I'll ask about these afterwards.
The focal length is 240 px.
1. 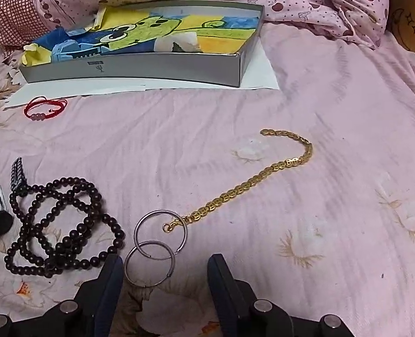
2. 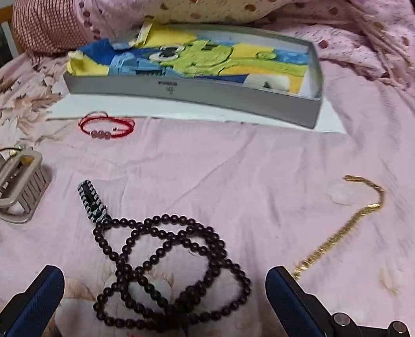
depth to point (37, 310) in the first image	9.0 cm
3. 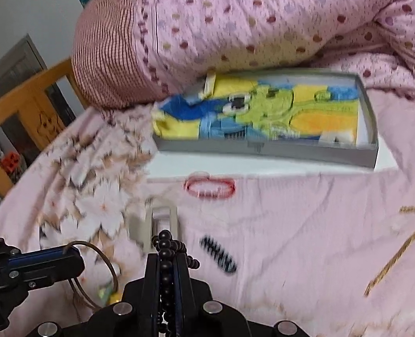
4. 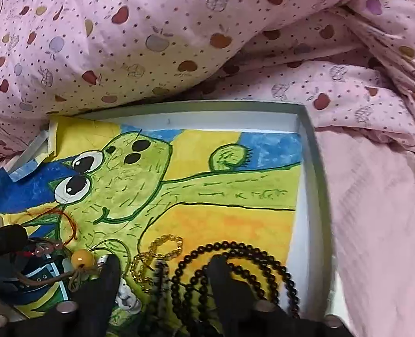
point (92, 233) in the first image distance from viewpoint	12.9 cm
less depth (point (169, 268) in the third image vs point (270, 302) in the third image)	point (169, 268) in the third image
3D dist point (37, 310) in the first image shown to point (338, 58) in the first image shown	38.3 cm
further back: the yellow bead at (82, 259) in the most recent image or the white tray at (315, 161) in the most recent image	the white tray
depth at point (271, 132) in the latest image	24.7 cm
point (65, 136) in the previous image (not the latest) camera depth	54.1 cm
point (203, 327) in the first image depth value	9.0 cm
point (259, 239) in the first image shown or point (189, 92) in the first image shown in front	point (259, 239) in the first image shown
